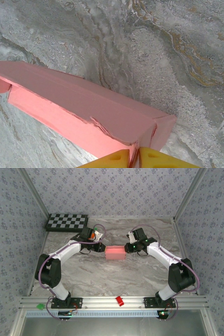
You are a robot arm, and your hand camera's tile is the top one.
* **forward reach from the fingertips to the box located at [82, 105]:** 3 cm
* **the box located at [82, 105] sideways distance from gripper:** Left 4 cm
